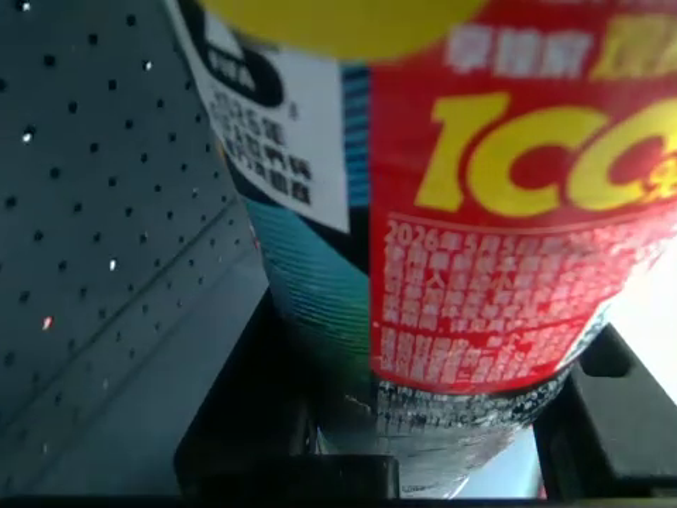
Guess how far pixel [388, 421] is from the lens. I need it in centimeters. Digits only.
7.4
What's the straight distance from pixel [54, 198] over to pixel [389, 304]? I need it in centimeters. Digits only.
25.1
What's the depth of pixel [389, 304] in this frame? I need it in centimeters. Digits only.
5.4
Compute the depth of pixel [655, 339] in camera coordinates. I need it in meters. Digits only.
0.462
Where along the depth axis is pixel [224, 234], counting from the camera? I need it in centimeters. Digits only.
38.7
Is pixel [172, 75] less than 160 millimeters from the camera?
No
